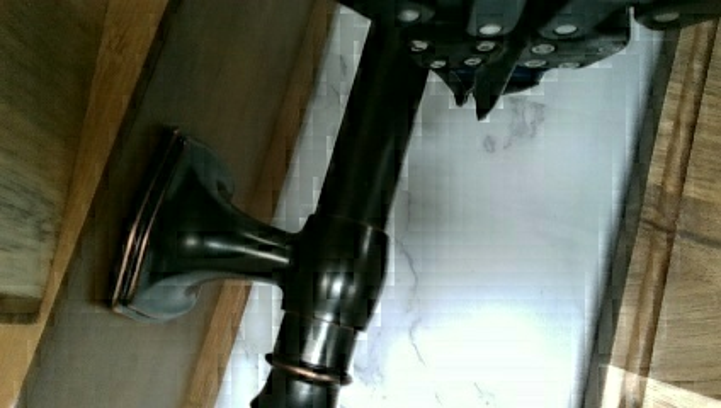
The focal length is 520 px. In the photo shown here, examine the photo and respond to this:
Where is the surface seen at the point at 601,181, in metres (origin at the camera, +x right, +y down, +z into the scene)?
(0.102, -0.008, 0.231)

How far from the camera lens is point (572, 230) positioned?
8.97 inches

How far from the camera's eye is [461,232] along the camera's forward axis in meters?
0.232

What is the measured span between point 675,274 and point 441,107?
118mm

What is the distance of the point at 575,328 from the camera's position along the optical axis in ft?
0.717

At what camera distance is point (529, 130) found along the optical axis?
23.9 cm

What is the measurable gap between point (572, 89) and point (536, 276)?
0.288 feet

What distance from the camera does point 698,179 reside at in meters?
0.212

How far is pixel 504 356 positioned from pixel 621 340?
4.5 centimetres

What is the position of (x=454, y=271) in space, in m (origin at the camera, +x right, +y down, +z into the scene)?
(0.038, 0.032, 0.229)

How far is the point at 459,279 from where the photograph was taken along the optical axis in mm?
228

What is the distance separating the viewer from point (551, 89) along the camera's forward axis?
242mm

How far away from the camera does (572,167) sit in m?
0.234

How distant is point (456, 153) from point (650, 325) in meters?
0.104

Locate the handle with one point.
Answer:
(349,221)
